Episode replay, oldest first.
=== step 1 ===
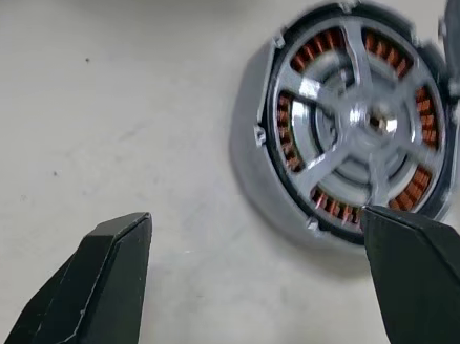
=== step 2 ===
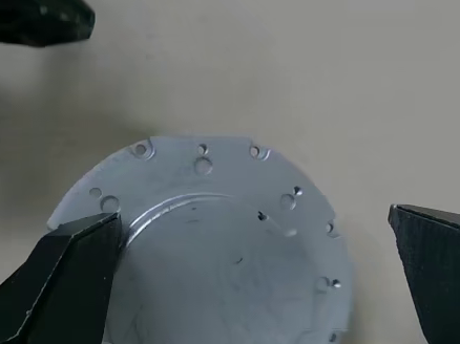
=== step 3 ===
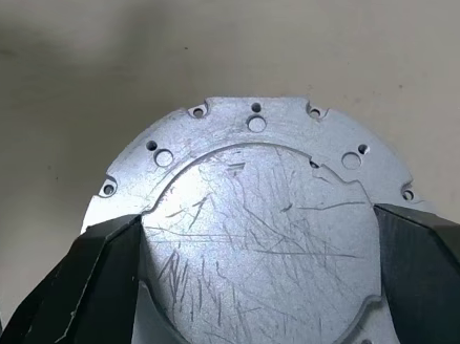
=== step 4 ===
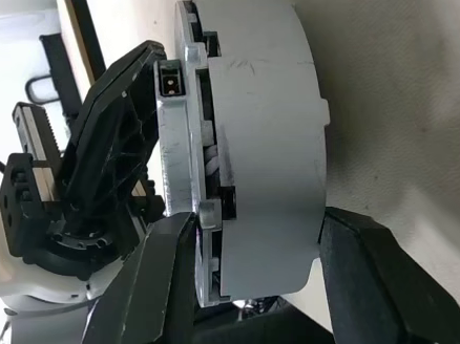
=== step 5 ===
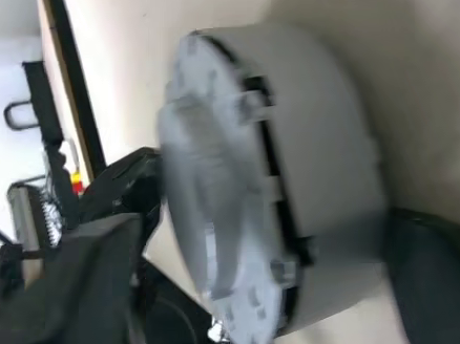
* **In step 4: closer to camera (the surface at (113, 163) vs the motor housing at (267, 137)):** The motor housing at (267, 137).
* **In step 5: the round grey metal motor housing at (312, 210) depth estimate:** 0.091 metres.
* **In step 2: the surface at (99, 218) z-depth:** 0.092 metres.
